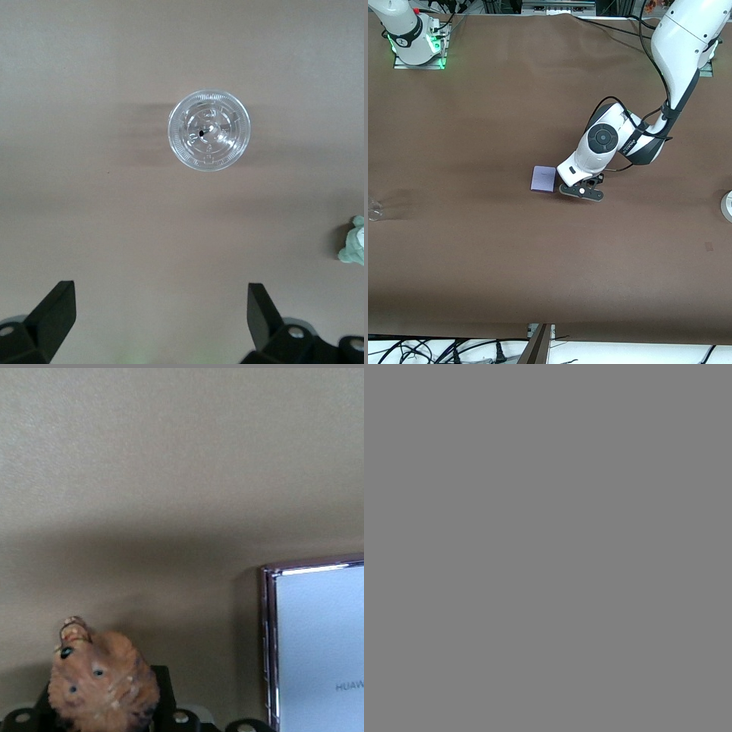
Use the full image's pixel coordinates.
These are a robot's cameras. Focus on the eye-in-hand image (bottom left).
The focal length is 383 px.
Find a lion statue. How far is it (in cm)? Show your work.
Location: (102, 688)
Endpoints: (48, 691), (155, 708)
Apparent size = sqrt((155 - 48)**2 + (708 - 691)**2) = 108 px
Physical size ~ 3.3 cm
Distance = focal length * physical size / apparent size = 383 * 3.3 / 108 = 11.7 cm
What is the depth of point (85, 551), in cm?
17.0
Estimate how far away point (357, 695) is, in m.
0.179
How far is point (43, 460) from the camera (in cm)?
16.3
